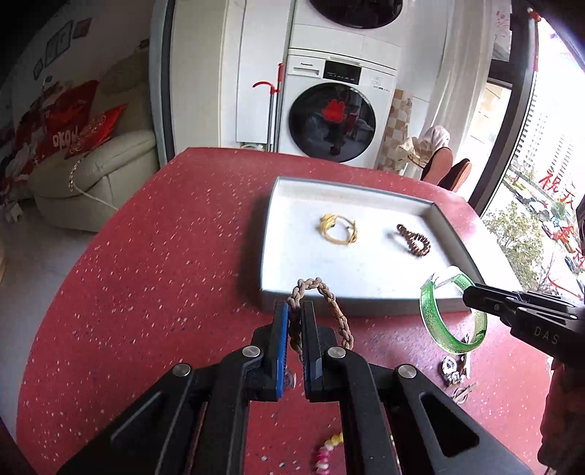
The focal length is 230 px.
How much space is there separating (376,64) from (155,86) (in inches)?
44.16

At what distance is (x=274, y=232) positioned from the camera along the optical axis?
0.289 m

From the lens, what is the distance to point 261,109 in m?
1.092

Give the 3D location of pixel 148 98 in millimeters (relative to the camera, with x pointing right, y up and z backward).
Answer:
(-844, 876, -872)

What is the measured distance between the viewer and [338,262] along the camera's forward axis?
0.869ft

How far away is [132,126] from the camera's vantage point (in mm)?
914

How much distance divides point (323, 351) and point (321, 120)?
49.98 inches

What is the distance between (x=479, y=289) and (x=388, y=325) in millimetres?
103

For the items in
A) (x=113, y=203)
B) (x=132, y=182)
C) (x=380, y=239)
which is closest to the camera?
(x=380, y=239)

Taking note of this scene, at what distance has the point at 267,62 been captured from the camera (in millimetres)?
888

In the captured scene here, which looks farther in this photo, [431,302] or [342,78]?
[342,78]

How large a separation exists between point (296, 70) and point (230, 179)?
0.966 metres

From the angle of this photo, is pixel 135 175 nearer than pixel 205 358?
No

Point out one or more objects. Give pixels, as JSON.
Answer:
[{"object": "beige braided rope bracelet", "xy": [322, 311]}]

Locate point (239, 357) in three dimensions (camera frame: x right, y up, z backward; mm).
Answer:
(-20, -38, -72)

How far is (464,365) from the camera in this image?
0.567 feet

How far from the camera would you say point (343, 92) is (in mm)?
969

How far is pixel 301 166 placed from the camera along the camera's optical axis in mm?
454
